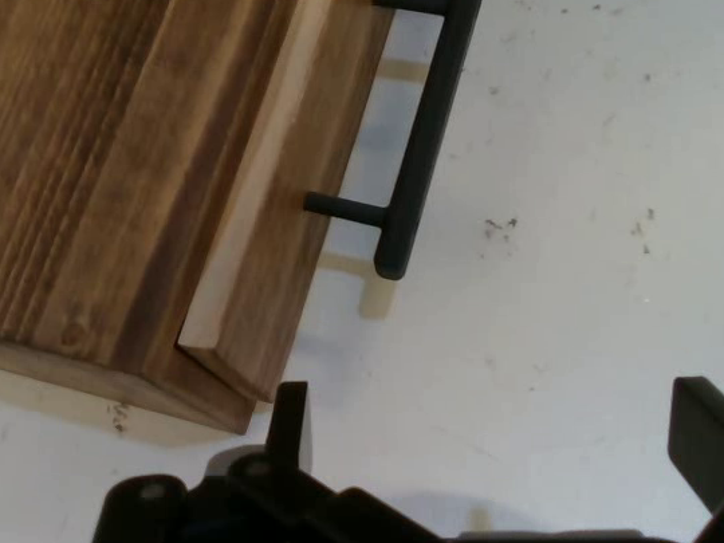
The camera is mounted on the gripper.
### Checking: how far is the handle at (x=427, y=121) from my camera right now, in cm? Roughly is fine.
39 centimeters.

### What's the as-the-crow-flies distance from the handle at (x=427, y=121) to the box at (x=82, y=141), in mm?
160 millimeters.

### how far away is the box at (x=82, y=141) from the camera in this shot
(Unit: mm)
338 millimeters.

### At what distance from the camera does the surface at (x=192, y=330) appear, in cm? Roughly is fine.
32 centimeters.

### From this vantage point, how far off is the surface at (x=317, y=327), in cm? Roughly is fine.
44 centimeters.

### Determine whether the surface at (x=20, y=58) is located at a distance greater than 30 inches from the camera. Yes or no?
No.

